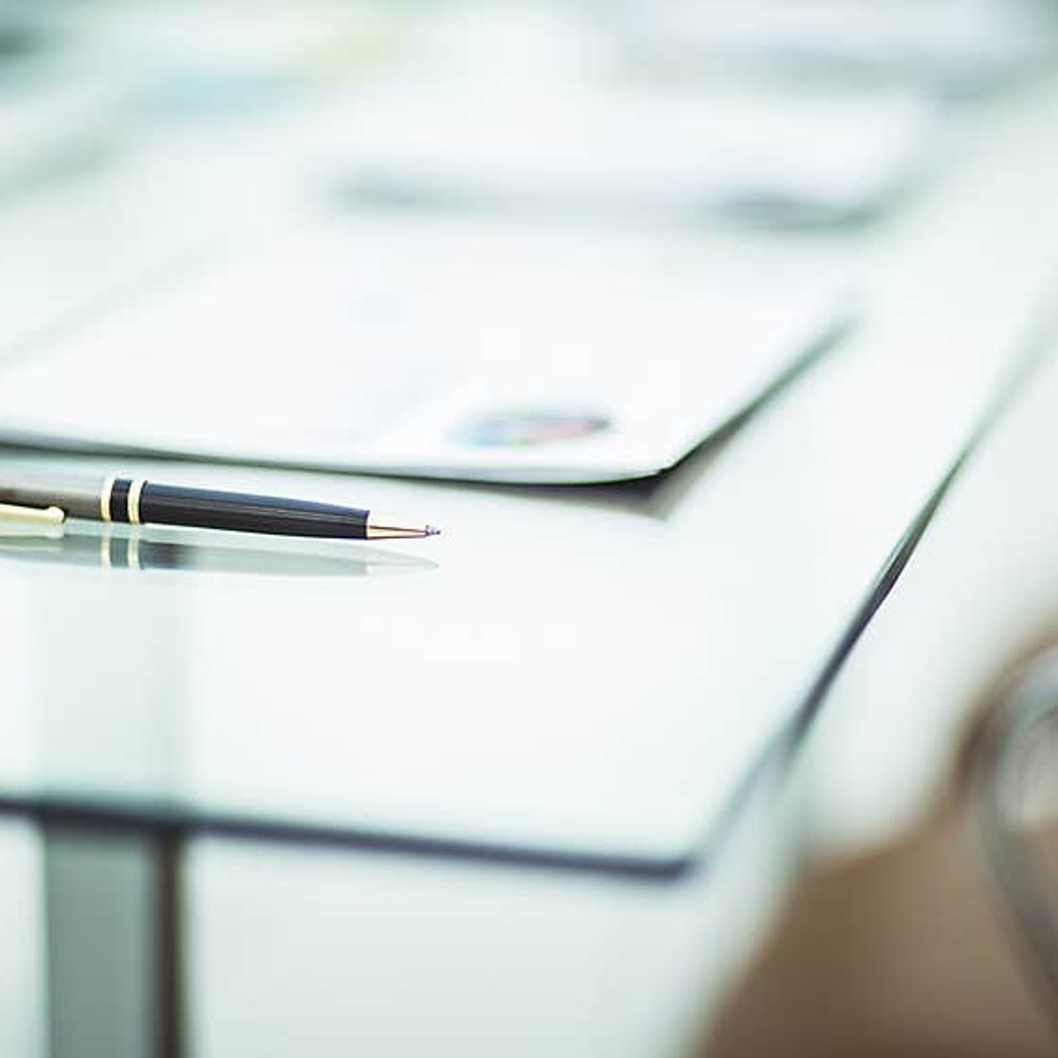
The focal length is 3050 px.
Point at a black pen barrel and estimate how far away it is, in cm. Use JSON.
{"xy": [248, 513], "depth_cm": 77.1}
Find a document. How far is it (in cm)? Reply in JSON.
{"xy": [415, 364], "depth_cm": 91.6}
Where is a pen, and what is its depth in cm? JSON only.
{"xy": [145, 505], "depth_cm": 77.7}
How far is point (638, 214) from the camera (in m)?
1.16
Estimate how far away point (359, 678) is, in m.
0.70
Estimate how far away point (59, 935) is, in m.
1.00
